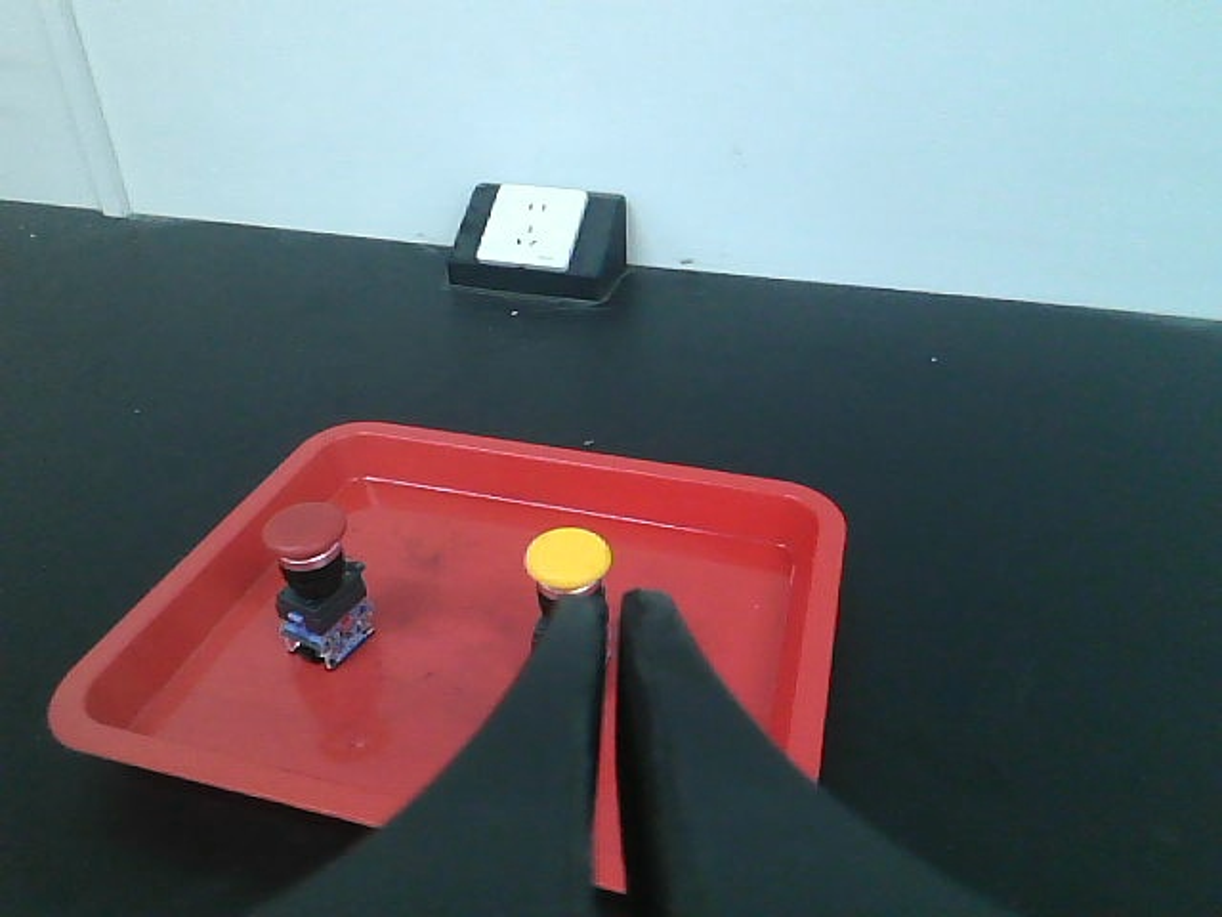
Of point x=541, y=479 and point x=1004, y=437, point x=541, y=479 is higher.
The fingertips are 26.6 cm off the tabletop.
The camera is 35.6 cm above the tabletop.
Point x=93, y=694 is 2.9 cm above the tabletop.
